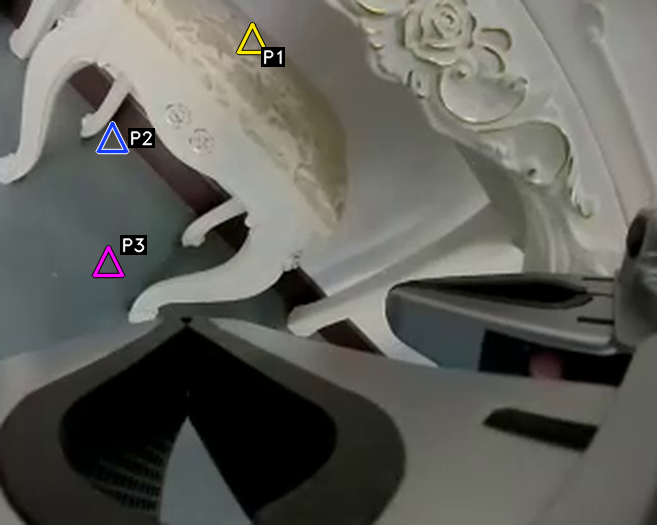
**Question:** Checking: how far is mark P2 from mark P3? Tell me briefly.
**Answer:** Close to 31.0 cm.

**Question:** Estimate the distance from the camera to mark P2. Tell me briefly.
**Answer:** Maybe 59.8 cm.

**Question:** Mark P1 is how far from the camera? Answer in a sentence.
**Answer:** I'd say 33.8 cm.

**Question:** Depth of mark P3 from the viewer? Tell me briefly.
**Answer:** Looks like 51.0 cm.

